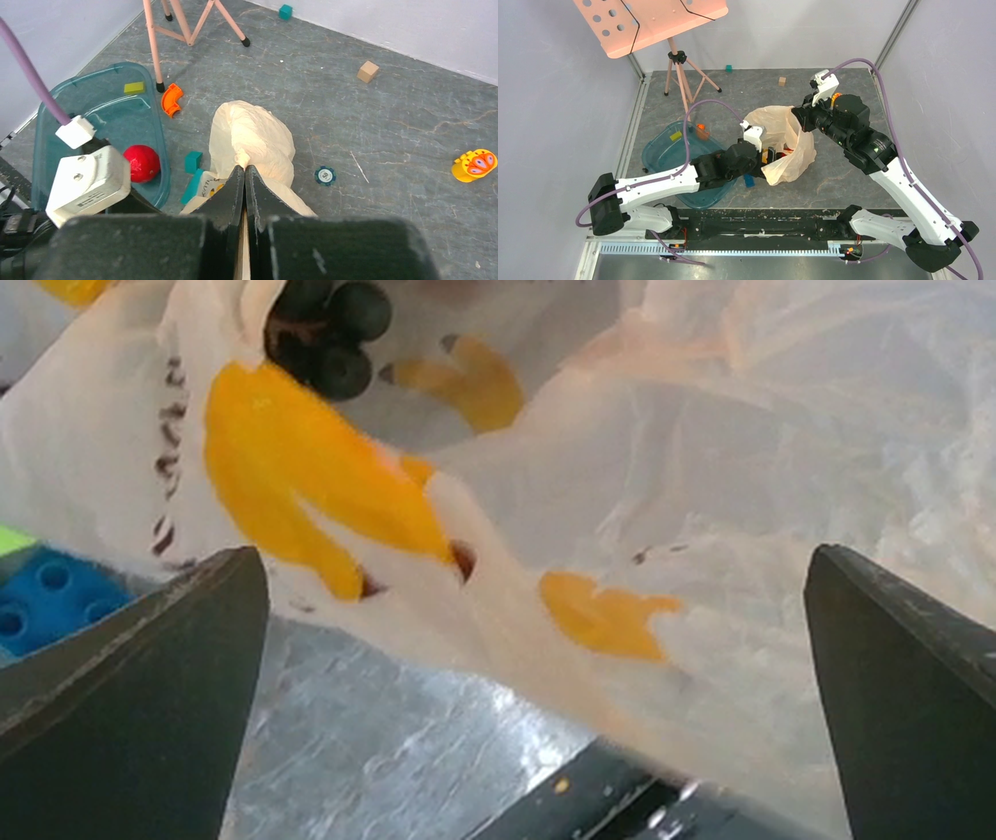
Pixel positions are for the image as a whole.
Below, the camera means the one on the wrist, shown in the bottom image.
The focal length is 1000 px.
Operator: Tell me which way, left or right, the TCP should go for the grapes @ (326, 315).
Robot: Should be left.
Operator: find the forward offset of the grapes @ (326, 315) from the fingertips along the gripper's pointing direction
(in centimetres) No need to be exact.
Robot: 13 cm from the fingertips.
